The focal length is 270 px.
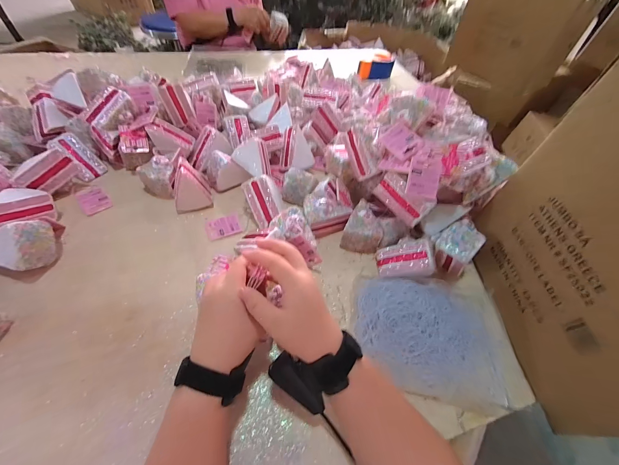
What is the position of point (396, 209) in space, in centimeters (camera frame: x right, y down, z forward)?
(14.3, -3.9, 43.6)

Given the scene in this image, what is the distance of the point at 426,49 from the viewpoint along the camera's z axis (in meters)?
1.73

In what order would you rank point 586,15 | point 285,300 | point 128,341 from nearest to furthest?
point 285,300, point 128,341, point 586,15

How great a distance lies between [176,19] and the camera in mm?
1061

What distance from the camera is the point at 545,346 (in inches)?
13.72

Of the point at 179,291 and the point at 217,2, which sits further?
the point at 217,2

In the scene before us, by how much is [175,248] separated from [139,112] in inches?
12.68

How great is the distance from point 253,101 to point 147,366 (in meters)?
0.61

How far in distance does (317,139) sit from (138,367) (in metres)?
0.53

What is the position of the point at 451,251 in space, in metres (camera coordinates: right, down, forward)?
(0.214, 0.028, 0.402)

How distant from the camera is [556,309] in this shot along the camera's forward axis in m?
0.34

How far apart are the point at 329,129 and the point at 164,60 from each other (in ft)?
2.21

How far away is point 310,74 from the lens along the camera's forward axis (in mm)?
761

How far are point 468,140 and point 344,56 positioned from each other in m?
0.79

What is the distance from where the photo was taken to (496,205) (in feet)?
1.46

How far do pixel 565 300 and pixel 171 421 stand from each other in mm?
458

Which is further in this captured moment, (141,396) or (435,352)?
(435,352)

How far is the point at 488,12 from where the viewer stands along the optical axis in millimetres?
1142

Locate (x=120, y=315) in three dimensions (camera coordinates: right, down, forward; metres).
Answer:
(-0.268, 0.118, 0.377)

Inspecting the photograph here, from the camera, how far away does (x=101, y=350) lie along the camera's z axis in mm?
353

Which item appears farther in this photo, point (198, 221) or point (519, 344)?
point (198, 221)

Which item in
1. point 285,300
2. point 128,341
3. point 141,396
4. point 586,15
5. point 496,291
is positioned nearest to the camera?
point 285,300

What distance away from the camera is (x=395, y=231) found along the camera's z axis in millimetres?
465
